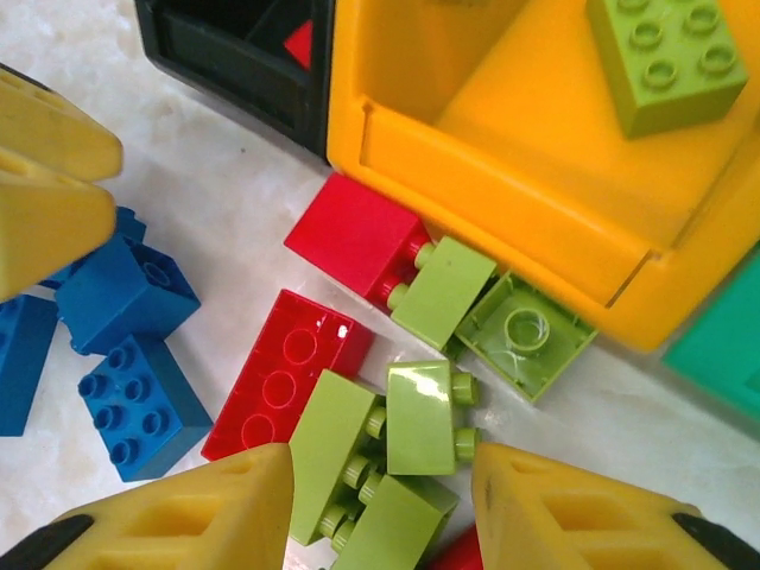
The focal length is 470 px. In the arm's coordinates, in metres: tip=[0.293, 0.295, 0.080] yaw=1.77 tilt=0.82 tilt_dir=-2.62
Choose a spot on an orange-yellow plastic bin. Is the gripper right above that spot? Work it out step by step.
Orange-yellow plastic bin: at (499, 202)
Spot straight below the gripper: (428, 460)
Offset right in the picture ~ 0.026 m
Offset up in the picture ~ 0.070 m
Picture right, in the arm's axes = (cos(yaw), sin(yaw)) = (cos(1.77), sin(1.77)) = (-0.198, 0.980)
Picture up, in the arm's axes = (-sin(yaw), cos(yaw)) = (-0.980, -0.198)
Move = offset right * picture right + offset up * picture up = 0.026 * (-0.198, 0.980) + 0.070 * (-0.980, -0.198) = (-0.074, 0.012) m
Target = tip + move = (0.293, 0.295) + (-0.074, 0.012) = (0.219, 0.307) m
Length of the move = sqrt((-0.074)**2 + 0.012**2) = 0.075 m
Lined up (within 0.02 m)? 0.075 >= 0.02, so no
